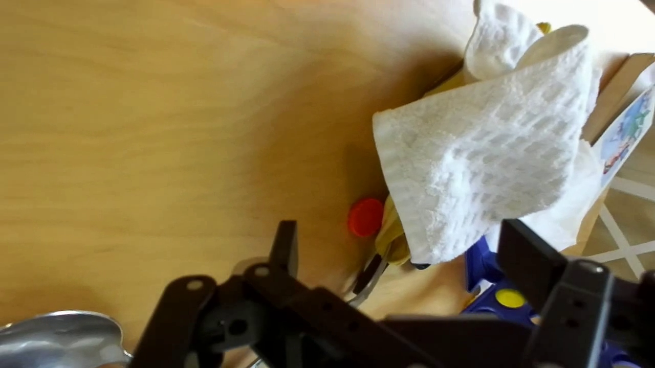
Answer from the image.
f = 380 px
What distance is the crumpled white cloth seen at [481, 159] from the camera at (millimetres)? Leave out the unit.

246

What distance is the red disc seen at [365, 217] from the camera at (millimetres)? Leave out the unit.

289

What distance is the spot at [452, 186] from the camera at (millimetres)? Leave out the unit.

244

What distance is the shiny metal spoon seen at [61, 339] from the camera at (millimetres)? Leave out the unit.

187

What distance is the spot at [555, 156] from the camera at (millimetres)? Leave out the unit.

252

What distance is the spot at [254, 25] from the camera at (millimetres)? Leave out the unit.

198

